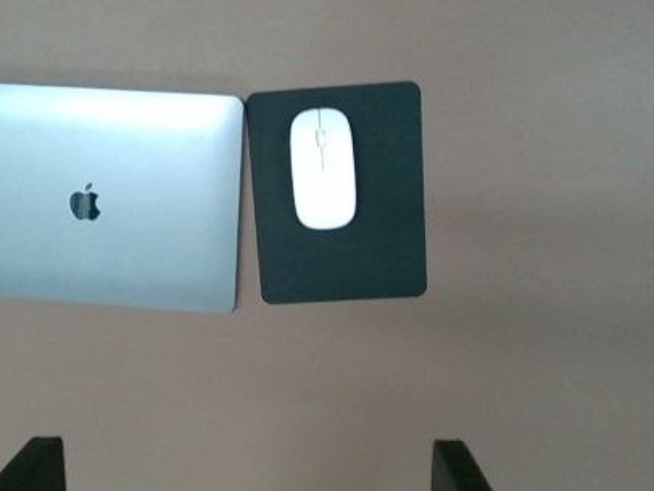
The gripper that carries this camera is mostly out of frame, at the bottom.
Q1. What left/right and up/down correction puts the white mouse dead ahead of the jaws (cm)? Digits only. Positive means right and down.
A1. 4.0, -12.0

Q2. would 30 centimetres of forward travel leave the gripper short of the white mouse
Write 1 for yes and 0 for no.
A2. 1

